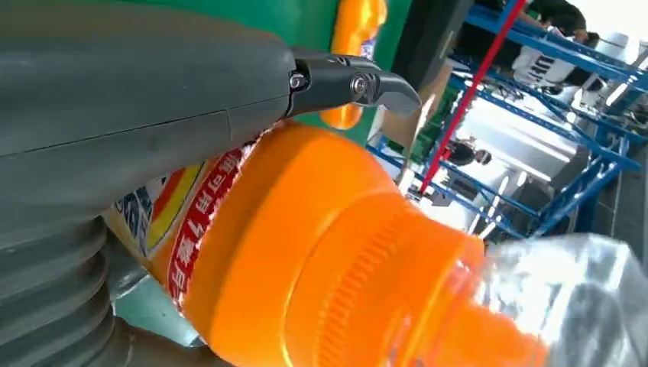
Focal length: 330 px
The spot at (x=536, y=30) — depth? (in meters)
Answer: 1.83 metres
